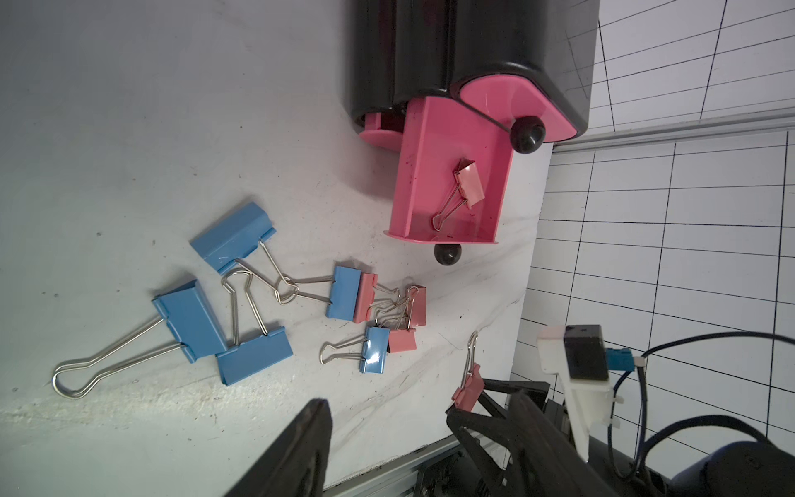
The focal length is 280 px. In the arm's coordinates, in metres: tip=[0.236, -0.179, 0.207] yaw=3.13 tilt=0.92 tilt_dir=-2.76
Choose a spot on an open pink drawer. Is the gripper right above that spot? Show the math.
Open pink drawer: pixel (408, 173)
Going straight down, the gripper lands at: (218, 294)
Error right in the picture ~ 0.120 m
Error up in the picture ~ 0.086 m
Picture right, in the arm's axes = (cos(yaw), sin(yaw)) = (cos(3.13), sin(3.13)) = (-1.000, 0.012)
Picture up, in the arm's axes = (-sin(yaw), cos(yaw)) = (-0.012, -1.000)
Move = error right * picture right + error up * picture up = 0.120 * (-1.000, 0.012) + 0.086 * (-0.012, -1.000) = (-0.121, -0.085) m
Goal = tip + move = (0.236, -0.179) + (-0.121, -0.085) = (0.115, -0.264) m
Distance to move = sqrt((-0.121)**2 + (-0.085)**2) = 0.148 m
Lined up (within 0.02 m)? 0.148 >= 0.02, so no
